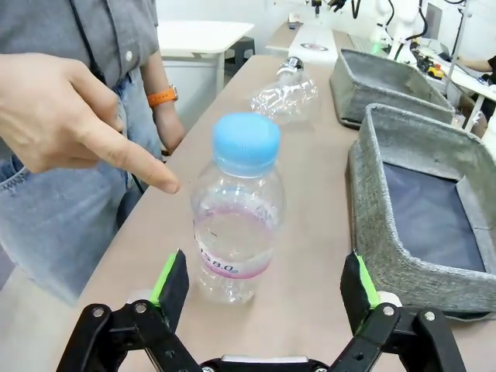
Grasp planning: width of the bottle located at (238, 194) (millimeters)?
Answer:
51 millimeters
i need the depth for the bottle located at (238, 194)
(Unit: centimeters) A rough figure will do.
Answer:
14 centimeters
